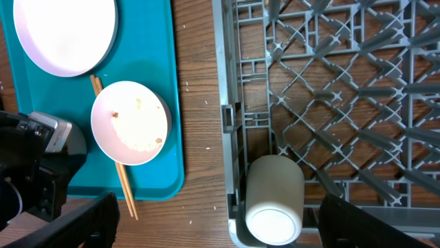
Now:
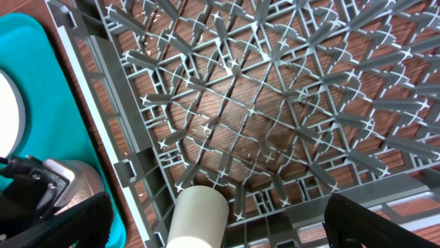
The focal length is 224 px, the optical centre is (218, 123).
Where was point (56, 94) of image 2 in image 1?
[152, 20]
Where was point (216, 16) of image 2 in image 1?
out of view
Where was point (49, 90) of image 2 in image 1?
[147, 14]
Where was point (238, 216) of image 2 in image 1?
hidden
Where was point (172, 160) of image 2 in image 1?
[257, 122]
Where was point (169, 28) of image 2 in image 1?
out of view
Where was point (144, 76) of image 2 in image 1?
[255, 26]
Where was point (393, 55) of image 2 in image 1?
out of view
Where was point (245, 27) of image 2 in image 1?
out of view
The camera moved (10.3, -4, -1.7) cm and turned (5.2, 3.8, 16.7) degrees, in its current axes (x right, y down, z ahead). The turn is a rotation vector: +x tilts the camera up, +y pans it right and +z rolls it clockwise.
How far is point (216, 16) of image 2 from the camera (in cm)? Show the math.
Match in image 1: out of view, so can't triangulate
Depth by eye ≈ 22.5 cm
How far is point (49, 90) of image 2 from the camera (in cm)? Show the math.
Match in image 1: (147, 14)
Lens distortion: small
Without the rotation = (147, 14) rotated by (-5.2, -3.8, -16.7) degrees = (108, 62)
Disparity in x = 108 − 49 = 59 px
Pixels from centre = 108 − 218 = -110 px
Depth = (focal length × move right − pixels from centre × move ahead) / disparity = (224 × 10.3 − (-110) × (-1.7)) / 59 = (2307.2 − 187) / 59 = 2120.2 / 59 = 35.9 cm
